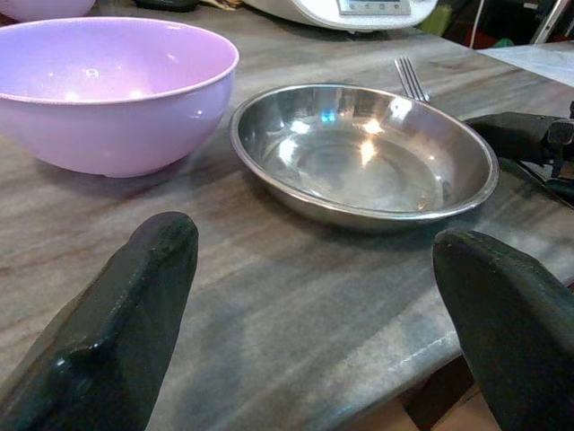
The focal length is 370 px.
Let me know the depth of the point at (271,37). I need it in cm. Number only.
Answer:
48.6
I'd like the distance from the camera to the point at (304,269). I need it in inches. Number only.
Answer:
6.9
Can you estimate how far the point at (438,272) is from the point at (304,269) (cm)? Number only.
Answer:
8.4
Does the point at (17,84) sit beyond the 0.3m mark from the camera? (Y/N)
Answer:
N
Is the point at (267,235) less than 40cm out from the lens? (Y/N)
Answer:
Y
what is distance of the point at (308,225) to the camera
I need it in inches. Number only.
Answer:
7.9
